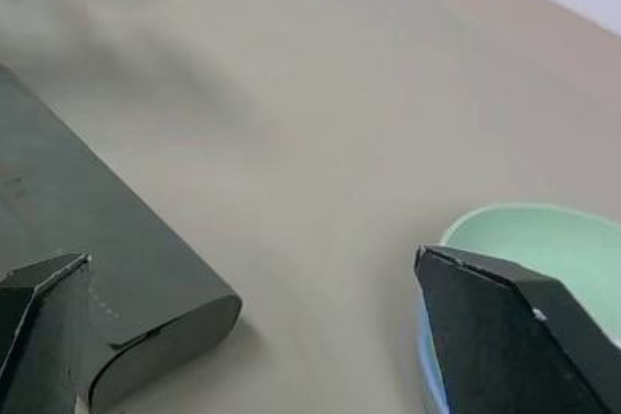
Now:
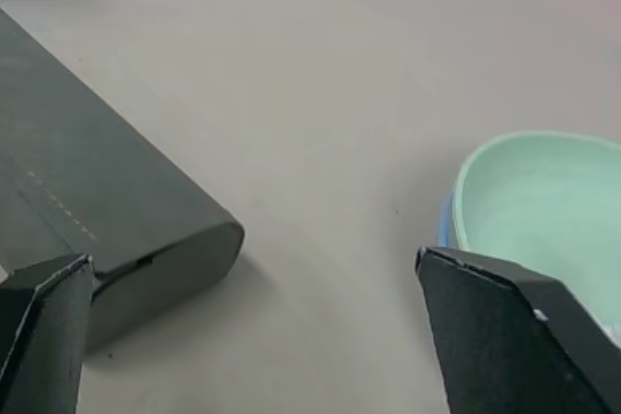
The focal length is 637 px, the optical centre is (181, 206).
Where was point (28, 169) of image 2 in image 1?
[53, 246]
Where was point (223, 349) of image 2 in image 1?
[223, 407]
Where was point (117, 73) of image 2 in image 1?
[133, 142]
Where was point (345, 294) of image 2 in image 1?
[336, 356]
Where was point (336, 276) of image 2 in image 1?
[328, 339]
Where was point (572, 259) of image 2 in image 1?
hidden
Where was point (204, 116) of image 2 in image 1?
[211, 184]
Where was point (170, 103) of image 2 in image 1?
[181, 172]
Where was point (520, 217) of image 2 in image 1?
hidden
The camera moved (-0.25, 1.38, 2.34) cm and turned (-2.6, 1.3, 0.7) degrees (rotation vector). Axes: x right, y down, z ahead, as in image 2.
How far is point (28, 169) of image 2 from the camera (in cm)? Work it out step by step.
Match in image 1: (53, 246)
Lens distortion: small
Corrected for the turn = (53, 246) rotated by (2.6, -1.3, -0.7) degrees = (38, 219)
Shift in y = 219 − 169 = 50 px
Pixels from centre = 219 − 206 = 13 px
Depth = (focal length × move down − pixels from centre × move ahead) ÷ shift = (637 × 1.38 − 13 × 2.34) ÷ 50 = (879.06 − 30.42) ÷ 50 = 848.64 ÷ 50 = 17.0 cm
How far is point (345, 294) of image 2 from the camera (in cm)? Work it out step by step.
Match in image 1: (336, 356)
Lens distortion: small
Corrected for the turn = (336, 356) rotated by (2.6, -1.3, -0.7) degrees = (321, 323)
Shift in y = 323 − 294 = 29 px
Pixels from centre = 323 − 206 = 117 px
Depth = (focal length × move down − pixels from centre × move ahead) ÷ shift = (637 × 1.38 − 117 × 2.34) ÷ 29 = (879.06 − 273.78) ÷ 29 = 605.28 ÷ 29 = 20.9 cm
